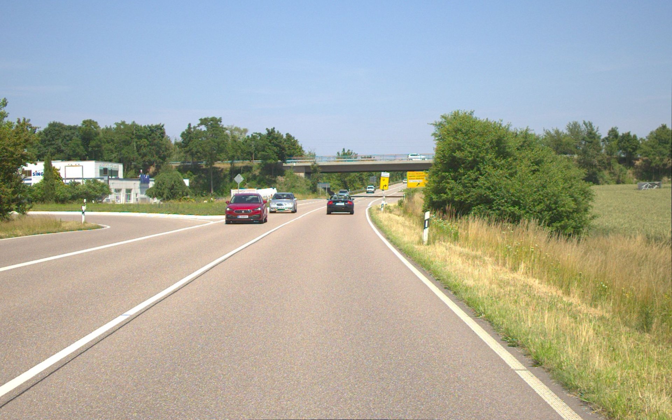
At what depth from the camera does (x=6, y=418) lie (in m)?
7.93

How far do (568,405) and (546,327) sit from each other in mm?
4095

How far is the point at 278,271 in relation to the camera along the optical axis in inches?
874

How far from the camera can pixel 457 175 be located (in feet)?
180

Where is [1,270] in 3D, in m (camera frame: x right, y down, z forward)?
(-6.02, 1.16, 21.72)

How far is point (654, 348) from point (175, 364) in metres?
4.91

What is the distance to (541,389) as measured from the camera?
9268mm

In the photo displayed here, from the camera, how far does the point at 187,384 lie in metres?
9.38

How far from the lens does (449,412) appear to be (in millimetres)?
8258

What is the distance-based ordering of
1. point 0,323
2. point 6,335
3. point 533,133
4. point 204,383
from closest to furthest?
point 204,383 < point 6,335 < point 0,323 < point 533,133

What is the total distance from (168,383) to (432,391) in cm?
208

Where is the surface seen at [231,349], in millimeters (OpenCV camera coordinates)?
(-973, 1357, 11399)

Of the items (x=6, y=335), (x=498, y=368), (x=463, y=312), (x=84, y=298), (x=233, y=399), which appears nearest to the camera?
(x=233, y=399)

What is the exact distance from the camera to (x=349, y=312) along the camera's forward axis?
14897 millimetres

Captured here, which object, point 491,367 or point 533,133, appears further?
point 533,133

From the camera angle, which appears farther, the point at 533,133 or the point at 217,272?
the point at 533,133

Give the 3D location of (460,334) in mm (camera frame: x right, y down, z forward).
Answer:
(1339, 1356, 12733)

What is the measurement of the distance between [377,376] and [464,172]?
150 feet

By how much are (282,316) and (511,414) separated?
21.0 ft

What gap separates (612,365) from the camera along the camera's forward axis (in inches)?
390

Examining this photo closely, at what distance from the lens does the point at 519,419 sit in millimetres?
8155

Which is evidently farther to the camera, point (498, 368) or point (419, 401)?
point (498, 368)

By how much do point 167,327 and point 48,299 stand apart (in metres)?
3.77
